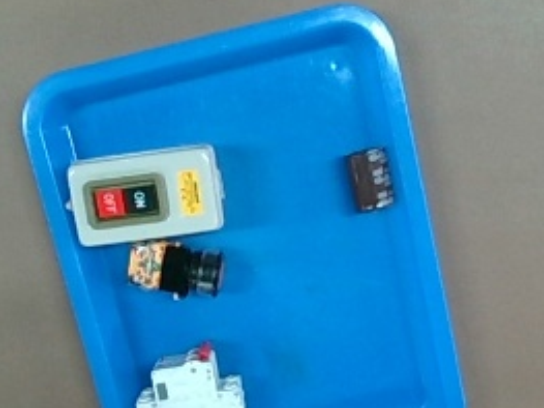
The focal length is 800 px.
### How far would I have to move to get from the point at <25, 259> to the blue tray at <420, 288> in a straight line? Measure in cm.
30 centimetres

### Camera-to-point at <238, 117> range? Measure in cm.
59 centimetres

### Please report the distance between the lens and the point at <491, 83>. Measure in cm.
59 centimetres

